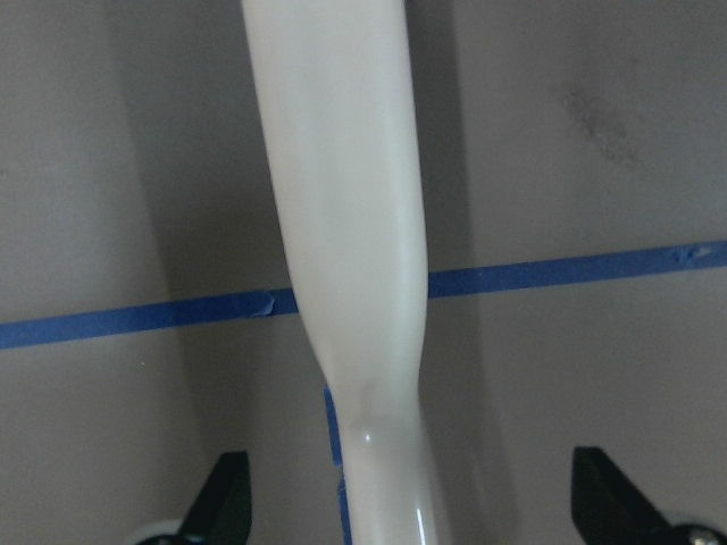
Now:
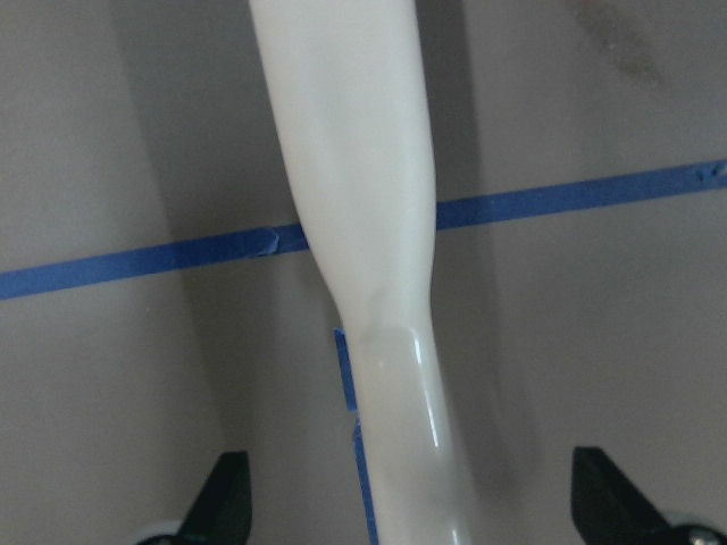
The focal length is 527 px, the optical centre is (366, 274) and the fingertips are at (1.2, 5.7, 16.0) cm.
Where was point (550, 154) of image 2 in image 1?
[536, 232]
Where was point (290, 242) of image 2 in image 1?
[284, 304]
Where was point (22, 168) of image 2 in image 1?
[24, 226]
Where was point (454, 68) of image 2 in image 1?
[449, 151]
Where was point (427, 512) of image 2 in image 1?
out of view
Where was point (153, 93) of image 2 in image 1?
[159, 161]
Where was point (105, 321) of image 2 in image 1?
[99, 373]
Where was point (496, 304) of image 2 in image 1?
[481, 369]
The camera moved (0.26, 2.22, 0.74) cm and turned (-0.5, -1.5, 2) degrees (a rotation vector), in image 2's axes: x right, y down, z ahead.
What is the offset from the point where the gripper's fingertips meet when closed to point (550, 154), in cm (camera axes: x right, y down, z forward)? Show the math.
Same point in image 1: (536, 232)
Lens distortion: small
With the camera's turn undone = (536, 232) rotated by (0.5, 1.5, -2) degrees = (550, 221)
Disparity in y = 221 − 154 = 67 px
Pixels from centre = 221 − 274 = -53 px
Depth = (focal length × move down − pixels from centre × move ahead) / disparity = (527 × 2.22 − (-53) × 0.74) / 67 = (1169.94 − (-39.22)) / 67 = 1209.16 / 67 = 18.0 cm
Right of the camera = (x − centre x) × depth / focal length = (550 − 366) × 18.0 / 527 = 6.3 cm
Down from the camera = (y − centre y) × depth / focal length = (154 − 274) × 18.0 / 527 = -4.1 cm
From the fingertips = (right, down, depth) − fingertips = (6.3, -4.1, 18.0) − (1.2, 5.7, 16.0) = (5.1, -9.8, 2.0) cm
Between the fingers? no
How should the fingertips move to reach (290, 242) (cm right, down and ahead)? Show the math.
Same point in image 1: (284, 304)
Lens distortion: small
With the camera's turn undone = (284, 304) rotated by (0.5, 1.5, -2) degrees = (299, 302)
Disparity in y = 302 − 242 = 60 px
Pixels from centre = 302 − 274 = 28 px
Depth = (focal length × move down − pixels from centre × move ahead) / disparity = (527 × 2.22 − 28 × 0.74) / 60 = (1169.94 − 20.72) / 60 = 1149.22 / 60 = 19.2 cm
Right of the camera = (x − centre x) × depth / focal length = (290 − 366) × 19.2 / 527 = -2.8 cm
Down from the camera = (y − centre y) × depth / focal length = (242 − 274) × 19.2 / 527 = -1.2 cm
From the fingertips = (right, down, depth) − fingertips = (-2.8, -1.2, 19.2) − (1.2, 5.7, 16.0) = (-4.0, -6.9, 3.2) cm
Between the fingers? no
